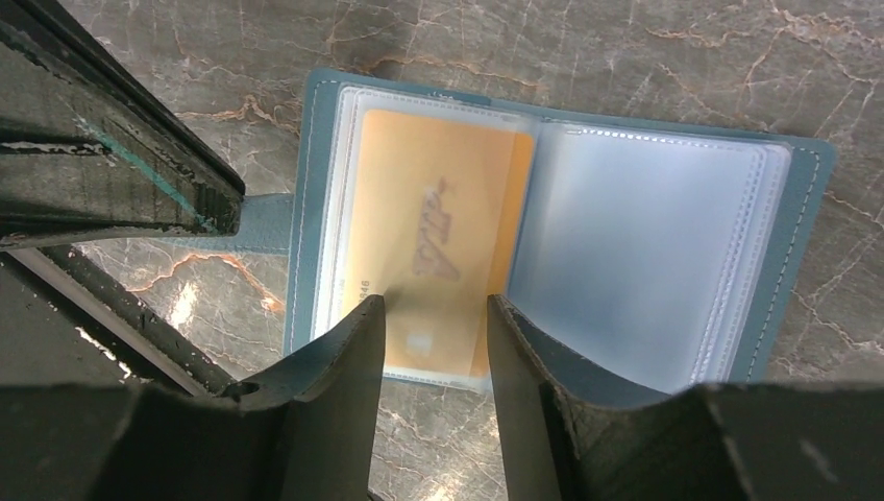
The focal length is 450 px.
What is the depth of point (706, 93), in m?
0.14
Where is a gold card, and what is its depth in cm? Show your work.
Location: (440, 167)
Endpoints: (409, 368), (450, 121)
Apparent size = sqrt((450 - 409)^2 + (368 - 121)^2) = 250 px
Actual size ≈ 8.3 cm
Depth = focal length * actual size / apparent size = 450 * 8.3 / 250 = 14.9 cm
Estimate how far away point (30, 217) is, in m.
0.10
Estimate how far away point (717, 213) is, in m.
0.14
